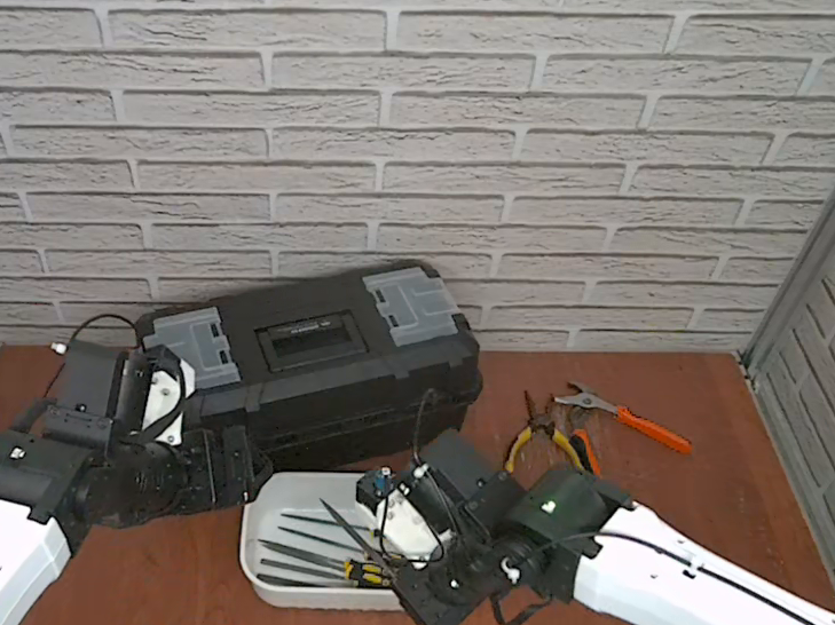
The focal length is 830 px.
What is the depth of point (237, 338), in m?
1.001
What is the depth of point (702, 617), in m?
0.486
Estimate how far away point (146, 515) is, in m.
0.660
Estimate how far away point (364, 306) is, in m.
1.048
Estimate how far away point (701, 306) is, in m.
1.214
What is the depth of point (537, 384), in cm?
120.7
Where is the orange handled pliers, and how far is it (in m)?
(579, 401), 1.161 m
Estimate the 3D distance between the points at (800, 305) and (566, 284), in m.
0.320
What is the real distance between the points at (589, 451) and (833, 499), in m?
0.330
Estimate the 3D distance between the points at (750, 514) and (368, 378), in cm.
53.2
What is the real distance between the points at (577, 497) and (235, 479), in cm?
27.8
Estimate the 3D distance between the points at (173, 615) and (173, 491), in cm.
33.5
